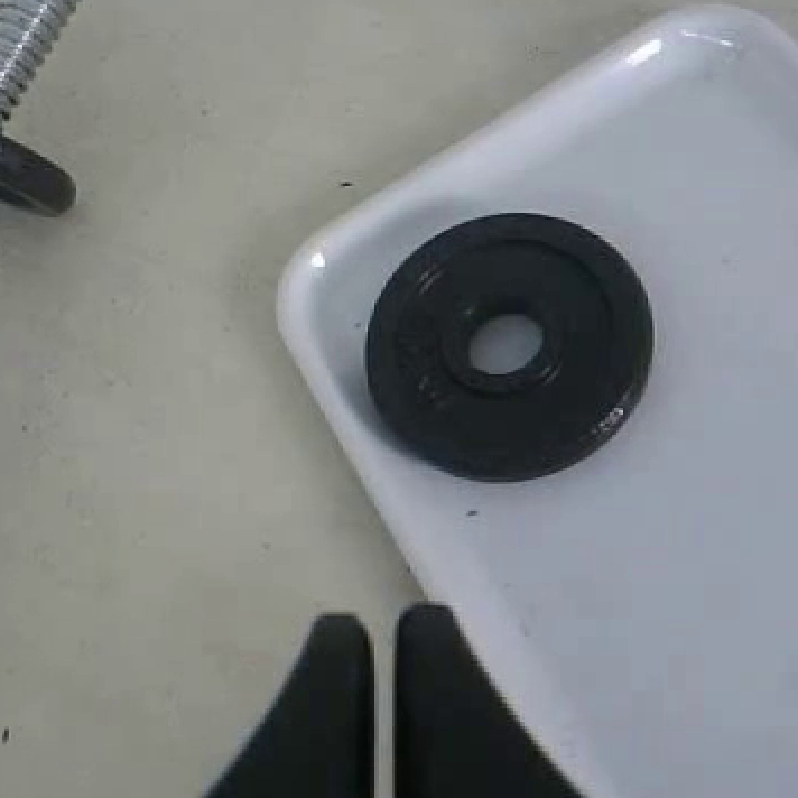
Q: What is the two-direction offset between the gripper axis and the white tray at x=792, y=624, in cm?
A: Move the gripper 11.7 centimetres to the right and 9.5 centimetres down.
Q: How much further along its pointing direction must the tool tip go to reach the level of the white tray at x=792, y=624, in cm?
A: 16.2 centimetres.
